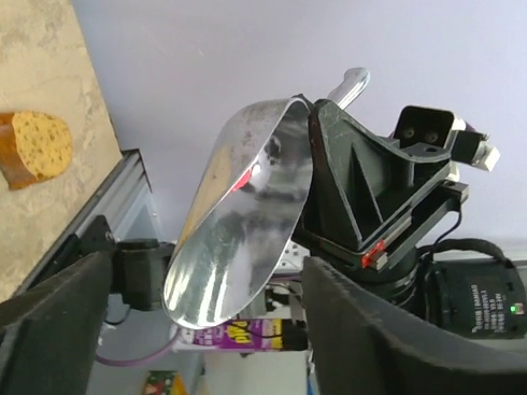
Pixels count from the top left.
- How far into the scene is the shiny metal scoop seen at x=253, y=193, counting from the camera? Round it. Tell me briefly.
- It's roughly 0.18 m from the lens.
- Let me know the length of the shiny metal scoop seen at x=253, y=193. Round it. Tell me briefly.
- Around 0.10 m long.
